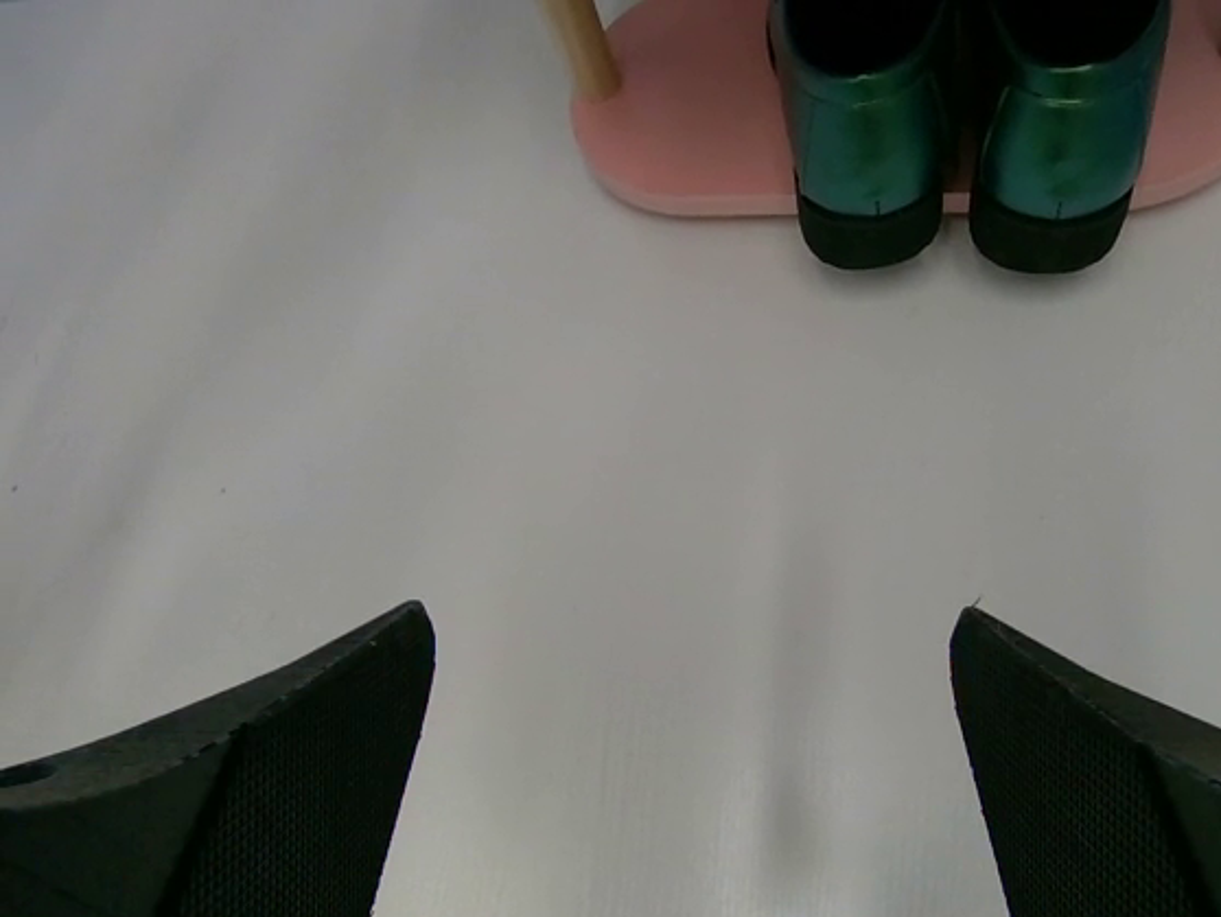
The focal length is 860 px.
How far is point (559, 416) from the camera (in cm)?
47.7
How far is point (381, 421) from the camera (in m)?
0.50
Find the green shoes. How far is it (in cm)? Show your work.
Location: (867, 130)
Edges: (788, 136), (1147, 136)
Size in the image = 1147 − 788 = 359 px
Physical size ≈ 15.4 cm
Depth = focal length × physical size ÷ size in the image = 860 × 15.4 ÷ 359 = 36.9 cm
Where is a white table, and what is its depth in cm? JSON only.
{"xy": [655, 438], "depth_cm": 46.0}
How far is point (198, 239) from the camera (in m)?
0.59
